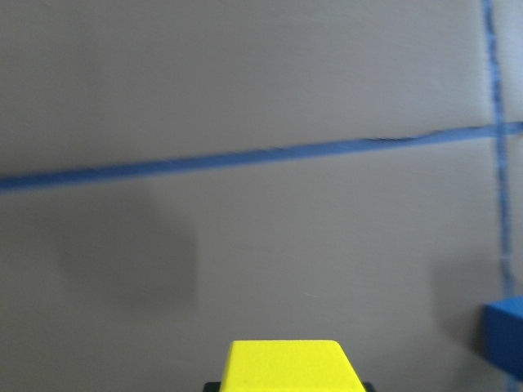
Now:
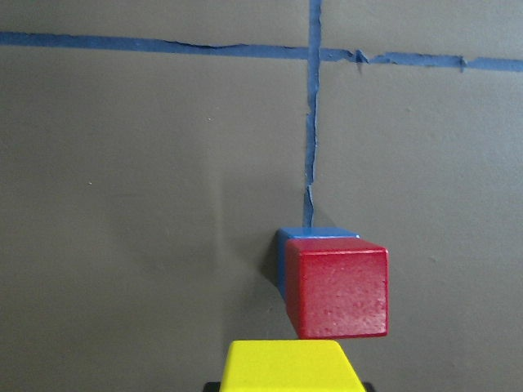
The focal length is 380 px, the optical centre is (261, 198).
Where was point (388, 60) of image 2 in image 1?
out of view
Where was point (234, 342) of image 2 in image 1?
moved
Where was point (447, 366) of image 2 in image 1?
out of view
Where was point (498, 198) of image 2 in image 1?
out of view
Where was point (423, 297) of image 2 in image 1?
out of view
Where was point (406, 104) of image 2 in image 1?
out of view
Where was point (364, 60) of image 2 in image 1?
out of view
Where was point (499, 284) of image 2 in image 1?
out of view
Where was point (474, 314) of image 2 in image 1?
out of view
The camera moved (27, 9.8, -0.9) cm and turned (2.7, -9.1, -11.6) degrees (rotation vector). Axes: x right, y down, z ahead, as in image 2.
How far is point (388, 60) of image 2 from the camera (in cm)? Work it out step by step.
Same point in image 1: out of view, so can't triangulate
Depth ≈ 29.5 cm
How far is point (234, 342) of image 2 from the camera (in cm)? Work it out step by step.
Same point in image 1: it moved, so can't triangulate
Depth ≈ 16.1 cm
